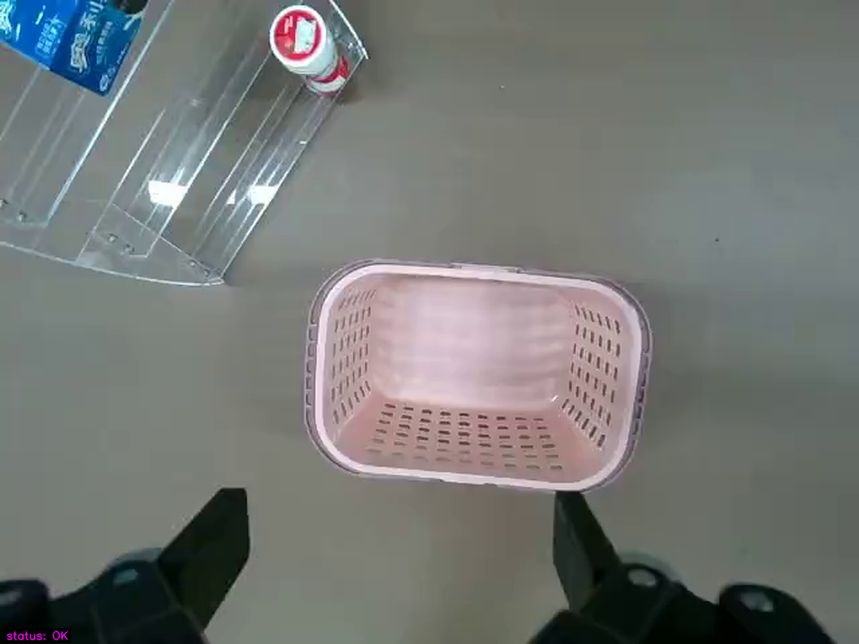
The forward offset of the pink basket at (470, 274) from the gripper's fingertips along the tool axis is 0.307 meters.
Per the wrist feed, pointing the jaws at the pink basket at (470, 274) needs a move up.
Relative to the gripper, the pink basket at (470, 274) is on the right.
